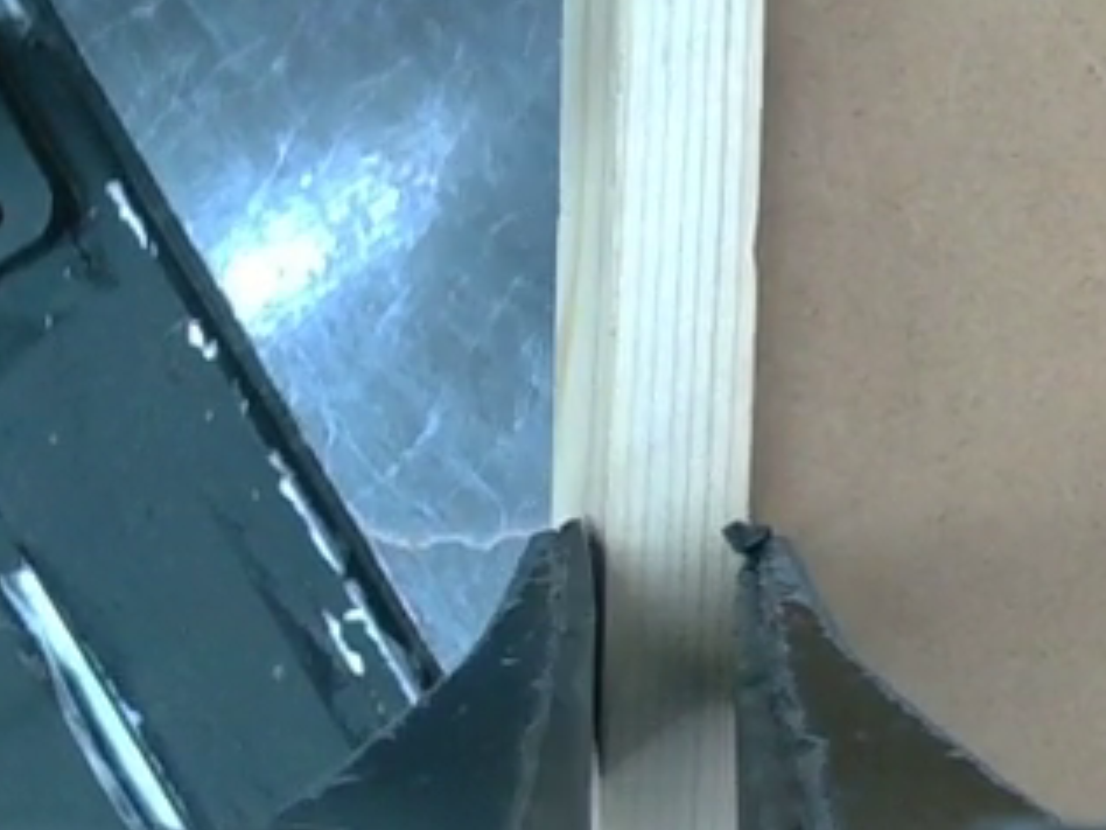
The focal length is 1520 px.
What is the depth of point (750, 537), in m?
0.14
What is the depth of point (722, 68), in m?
0.16
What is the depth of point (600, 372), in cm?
15.3
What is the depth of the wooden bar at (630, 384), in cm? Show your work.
Physical size ≈ 2.0 cm
Edge pixels: (559, 383), (751, 387)
Apparent size = √((751 − 559)² + (387 − 383)²) = 192 px
Distance from the camera = focal length × physical size / apparent size = 1520 × 2.0 / 192 = 15.8 cm
